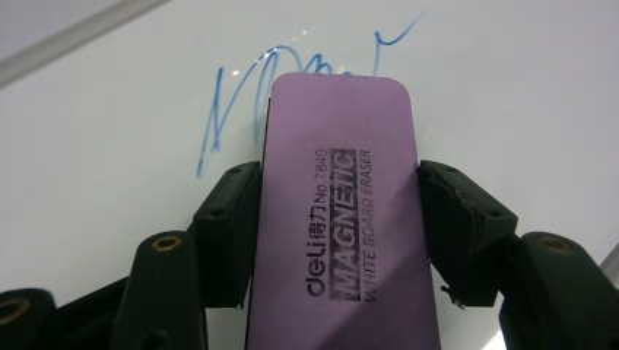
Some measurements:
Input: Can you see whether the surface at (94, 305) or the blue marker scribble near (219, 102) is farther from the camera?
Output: the blue marker scribble near (219, 102)
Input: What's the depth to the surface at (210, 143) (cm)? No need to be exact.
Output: approximately 14 cm
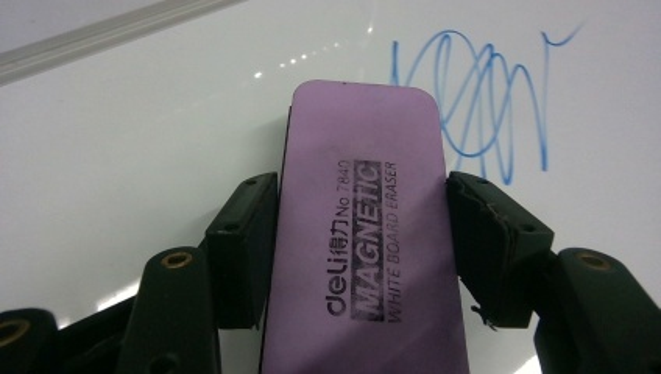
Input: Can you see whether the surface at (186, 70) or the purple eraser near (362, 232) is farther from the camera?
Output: the surface at (186, 70)
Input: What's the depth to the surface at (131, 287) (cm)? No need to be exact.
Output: approximately 11 cm
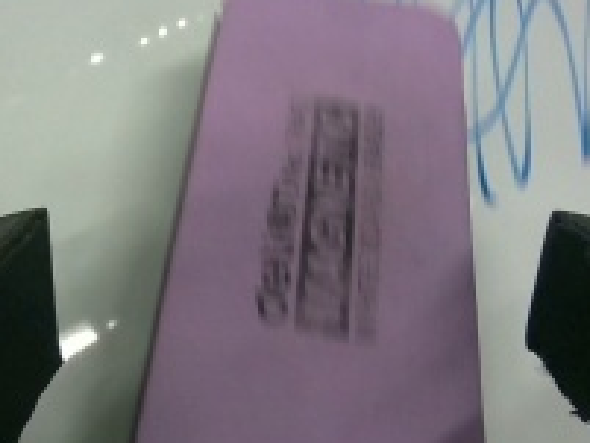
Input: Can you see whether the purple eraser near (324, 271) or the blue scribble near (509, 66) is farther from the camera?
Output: the blue scribble
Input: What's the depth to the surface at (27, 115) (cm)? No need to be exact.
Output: approximately 15 cm
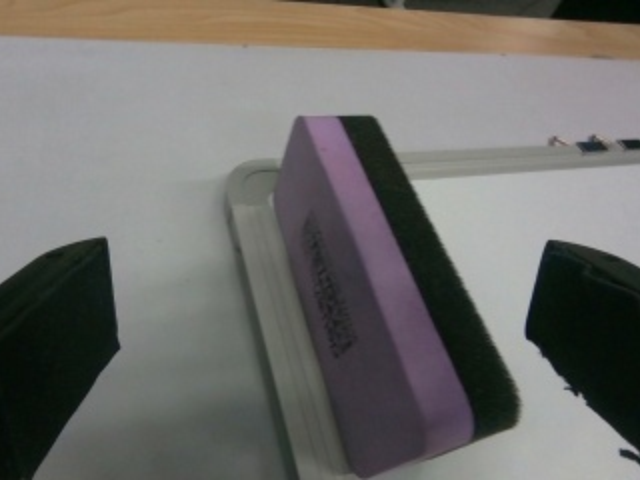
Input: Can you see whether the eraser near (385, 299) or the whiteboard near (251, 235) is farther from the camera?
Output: the whiteboard
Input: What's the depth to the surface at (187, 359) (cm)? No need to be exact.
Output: approximately 15 cm
